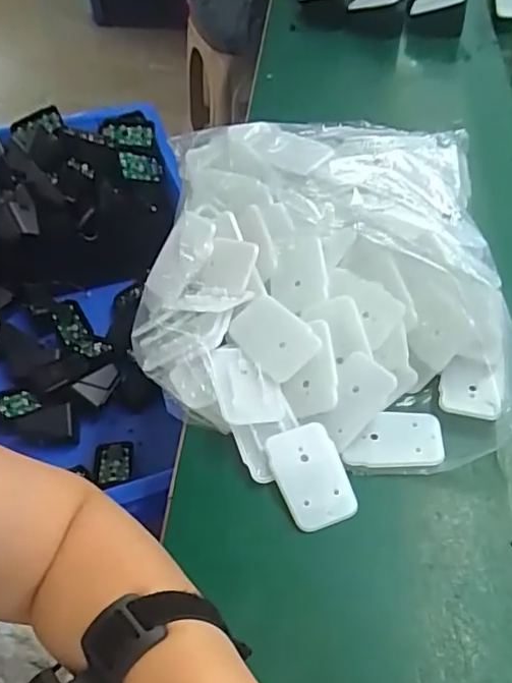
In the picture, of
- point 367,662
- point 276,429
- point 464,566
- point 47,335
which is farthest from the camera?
point 47,335

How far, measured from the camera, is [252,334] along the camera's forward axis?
42.1cm

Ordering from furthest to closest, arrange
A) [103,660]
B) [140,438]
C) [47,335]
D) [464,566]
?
1. [47,335]
2. [140,438]
3. [464,566]
4. [103,660]

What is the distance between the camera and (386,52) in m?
0.773

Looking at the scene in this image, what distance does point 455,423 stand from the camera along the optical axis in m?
0.384

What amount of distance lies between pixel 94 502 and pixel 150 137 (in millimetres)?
624

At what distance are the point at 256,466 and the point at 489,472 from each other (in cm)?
15.6

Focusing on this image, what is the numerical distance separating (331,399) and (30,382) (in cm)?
46.1

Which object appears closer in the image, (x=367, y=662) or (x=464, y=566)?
(x=367, y=662)

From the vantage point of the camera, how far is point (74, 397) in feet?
2.217

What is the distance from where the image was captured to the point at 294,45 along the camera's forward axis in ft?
2.677

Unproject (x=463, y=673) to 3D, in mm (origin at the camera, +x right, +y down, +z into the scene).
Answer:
(114, 181, 278)

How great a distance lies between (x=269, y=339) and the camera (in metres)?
0.415

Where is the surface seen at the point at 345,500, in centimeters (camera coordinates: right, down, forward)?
(5.8, 10.3, 35.2)

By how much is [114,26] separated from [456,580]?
2.196 metres

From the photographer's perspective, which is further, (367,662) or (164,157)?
(164,157)

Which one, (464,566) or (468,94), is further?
(468,94)

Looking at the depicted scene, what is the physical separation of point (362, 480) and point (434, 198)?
9.70 inches

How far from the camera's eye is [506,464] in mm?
360

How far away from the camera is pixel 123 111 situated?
84.1cm

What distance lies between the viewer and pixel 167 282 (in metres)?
0.469

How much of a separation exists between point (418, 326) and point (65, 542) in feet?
0.860

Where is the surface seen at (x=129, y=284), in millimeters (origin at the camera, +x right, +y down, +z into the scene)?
(-169, -69, 834)
